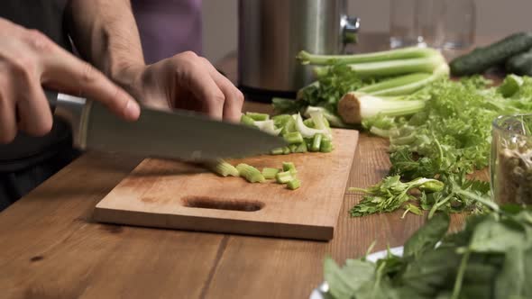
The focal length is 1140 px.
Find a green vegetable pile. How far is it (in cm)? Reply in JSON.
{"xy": [257, 175], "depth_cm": 109.2}
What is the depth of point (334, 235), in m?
0.997
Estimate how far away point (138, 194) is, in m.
1.058
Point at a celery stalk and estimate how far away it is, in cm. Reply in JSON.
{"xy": [367, 56], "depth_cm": 144.7}
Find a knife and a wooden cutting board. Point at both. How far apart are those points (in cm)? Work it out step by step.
Knife: at (159, 131), depth: about 107.4 cm
Wooden cutting board: at (236, 196), depth: about 105.7 cm
Offset in the image plane: about 9.5 cm
Depth offset = 107.4 - 105.7 = 1.7 cm
Distance = sqrt(offset in the image plane^2 + depth offset^2) = sqrt(9.5^2 + 1.7^2) = 9.7 cm
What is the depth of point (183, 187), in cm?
107.7
